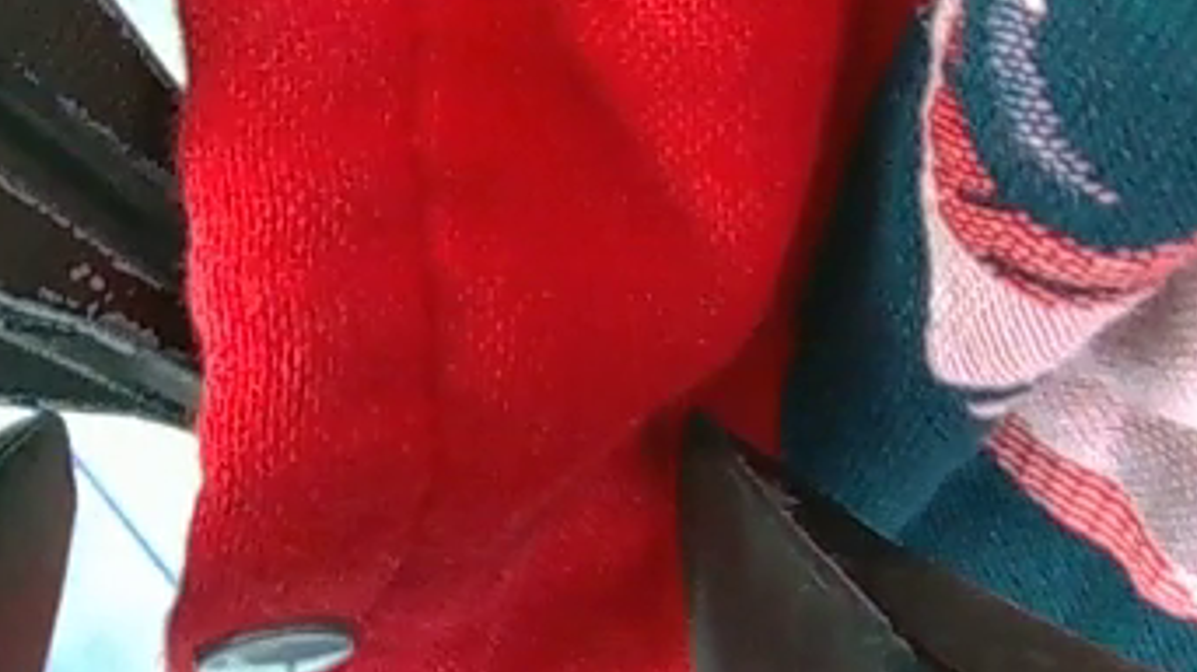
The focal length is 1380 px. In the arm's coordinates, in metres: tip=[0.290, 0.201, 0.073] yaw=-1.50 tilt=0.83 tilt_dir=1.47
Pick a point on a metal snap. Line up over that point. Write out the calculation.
Metal snap: at (281, 659)
Spot straight below the gripper: (687, 230)
Gap right in the image ~ 0.021 m (measured in the arm's xy plane; from this camera angle, the point appears left of the landing spot)
Gap up in the image ~ 0.012 m (measured in the arm's xy plane; from this camera angle, the point appears below the landing spot)
Image right, in the arm's axes = (cos(yaw), sin(yaw)) = (cos(-1.50), sin(-1.50)) = (0.071, -0.997)
Image up, in the arm's axes = (-sin(yaw), cos(yaw)) = (0.997, 0.071)
Move = gap right * image right + gap up * image up = 0.021 * (0.071, -0.997) + 0.012 * (0.997, 0.071) = (0.013, -0.020) m
New position = tip + move = (0.290, 0.201) + (0.013, -0.020) = (0.303, 0.181) m
Length of the move = sqrt(0.013**2 + (-0.020)**2) = 0.024 m
Already lined up (within 0.02 m)? 0.024 >= 0.02, so no
